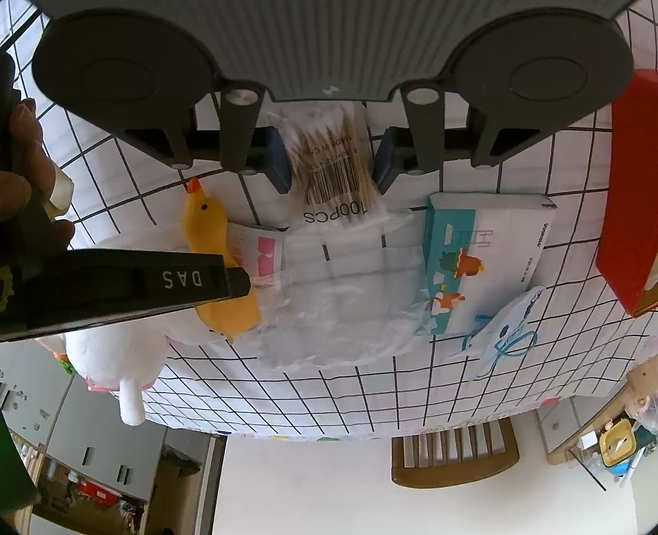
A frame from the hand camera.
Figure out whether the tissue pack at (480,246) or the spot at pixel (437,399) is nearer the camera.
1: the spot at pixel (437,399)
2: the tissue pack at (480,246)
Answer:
2
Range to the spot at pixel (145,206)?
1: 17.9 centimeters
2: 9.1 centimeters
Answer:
1
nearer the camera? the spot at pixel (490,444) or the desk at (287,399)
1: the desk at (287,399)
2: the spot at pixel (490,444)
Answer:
1
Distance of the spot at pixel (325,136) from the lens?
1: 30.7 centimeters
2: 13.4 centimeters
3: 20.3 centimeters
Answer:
2
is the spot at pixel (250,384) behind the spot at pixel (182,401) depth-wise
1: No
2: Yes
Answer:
1
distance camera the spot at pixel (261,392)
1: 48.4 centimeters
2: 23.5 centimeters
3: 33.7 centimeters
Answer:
3
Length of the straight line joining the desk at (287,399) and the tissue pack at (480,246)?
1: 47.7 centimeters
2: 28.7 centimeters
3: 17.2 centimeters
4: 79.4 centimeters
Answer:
2
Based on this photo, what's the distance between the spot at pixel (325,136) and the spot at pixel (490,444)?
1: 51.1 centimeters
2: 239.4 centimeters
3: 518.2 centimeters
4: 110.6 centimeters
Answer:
4
